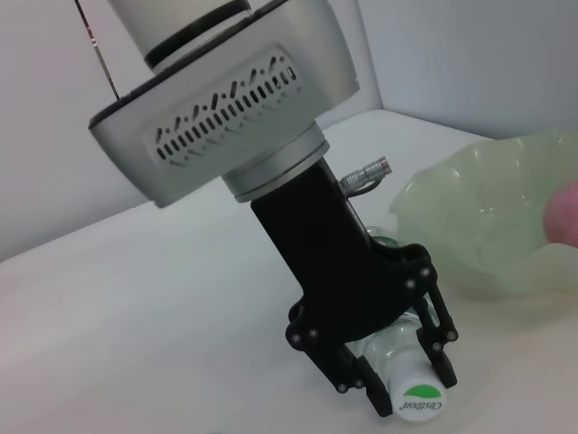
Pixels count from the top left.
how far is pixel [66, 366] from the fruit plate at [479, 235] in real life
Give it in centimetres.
37.8 cm

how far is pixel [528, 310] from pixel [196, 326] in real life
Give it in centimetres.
27.5 cm

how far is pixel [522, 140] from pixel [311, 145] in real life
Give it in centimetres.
33.7 cm

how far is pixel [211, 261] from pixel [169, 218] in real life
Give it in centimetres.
16.4 cm

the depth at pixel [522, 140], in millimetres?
552 mm

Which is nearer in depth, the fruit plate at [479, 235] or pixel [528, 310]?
pixel [528, 310]

